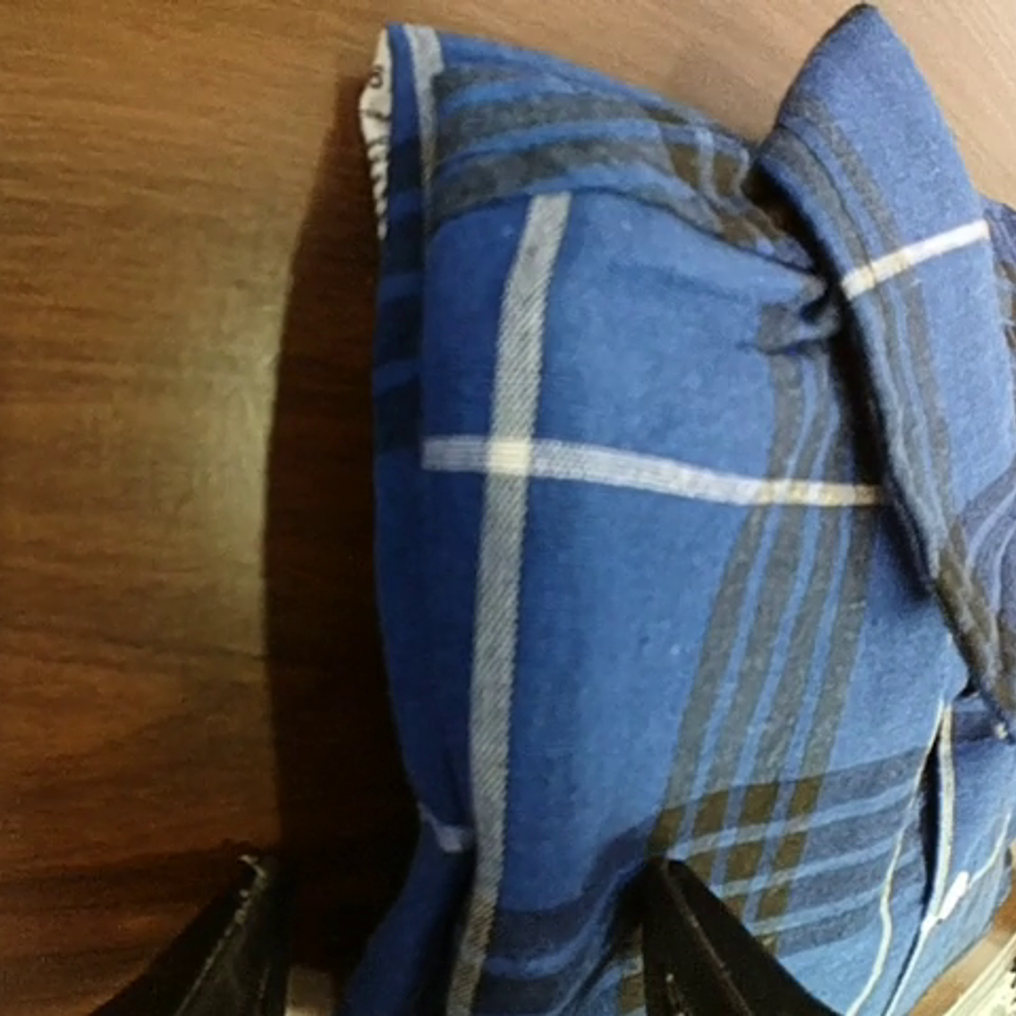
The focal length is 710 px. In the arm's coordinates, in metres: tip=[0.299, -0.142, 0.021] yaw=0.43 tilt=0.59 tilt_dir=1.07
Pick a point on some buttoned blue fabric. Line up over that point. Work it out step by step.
Buttoned blue fabric: pixel (748, 422)
Going straight down, the gripper lands at: (465, 898)
Error right in the image: about 0.024 m
Error up in the image: about 0.066 m
Image right, in the arm's axes = (cos(yaw), sin(yaw)) = (cos(0.43), sin(0.43)) = (0.909, 0.417)
Image up, in the arm's axes = (-sin(yaw), cos(yaw)) = (-0.417, 0.909)
Move = error right * image right + error up * image up = 0.024 * (0.909, 0.417) + 0.066 * (-0.417, 0.909) = (-0.006, 0.070) m
Goal = tip + move = (0.299, -0.142) + (-0.006, 0.070) = (0.293, -0.072) m
Distance to move = sqrt((-0.006)^2 + 0.070^2) = 0.070 m
Already lined up (within 0.02 m)? 0.070 >= 0.02, so no
